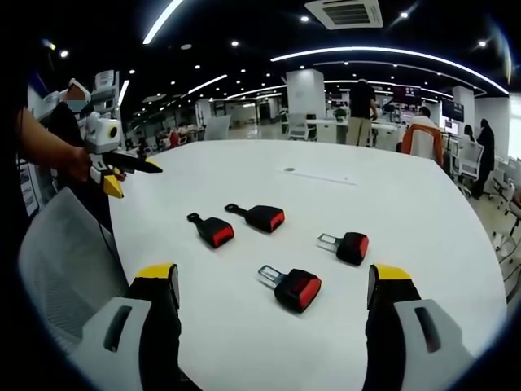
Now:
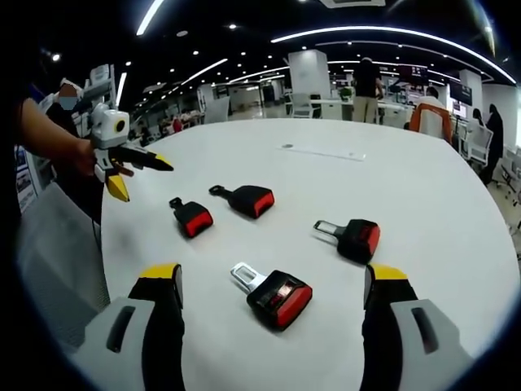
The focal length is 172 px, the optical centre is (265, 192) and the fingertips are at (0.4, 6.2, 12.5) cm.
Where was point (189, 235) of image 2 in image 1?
[214, 245]
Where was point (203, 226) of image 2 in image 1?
[226, 239]
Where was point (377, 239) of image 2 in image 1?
[366, 247]
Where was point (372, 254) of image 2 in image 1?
[363, 258]
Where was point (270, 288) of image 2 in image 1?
[293, 280]
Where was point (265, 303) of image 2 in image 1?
[290, 290]
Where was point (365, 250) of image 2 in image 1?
[358, 255]
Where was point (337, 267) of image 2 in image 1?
[337, 268]
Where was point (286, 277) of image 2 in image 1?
[303, 272]
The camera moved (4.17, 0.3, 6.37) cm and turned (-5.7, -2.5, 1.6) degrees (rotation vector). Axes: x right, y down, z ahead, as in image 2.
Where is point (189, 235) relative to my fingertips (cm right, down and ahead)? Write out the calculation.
In image 1: (214, 245)
Lens distortion: too large to triangulate
Estimated depth ≈ 24.4 cm
Right of the camera ≈ -11.8 cm
Down from the camera ≈ 6.6 cm
Offset = (right, down, depth) − fingertips = (-11.8, 6.6, 24.4) − (0.4, 6.2, 12.5) = (-12.2, 0.4, 11.9) cm
Between the fingers? no
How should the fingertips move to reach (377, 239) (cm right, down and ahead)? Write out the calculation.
In image 1: (366, 247)
Lens distortion: too large to triangulate
Estimated depth ≈ 16.9 cm
Right of the camera ≈ 13.4 cm
Down from the camera ≈ 5.7 cm
Offset = (right, down, depth) − fingertips = (13.4, 5.7, 16.9) − (0.4, 6.2, 12.5) = (13.0, -0.5, 4.4) cm
Between the fingers? no
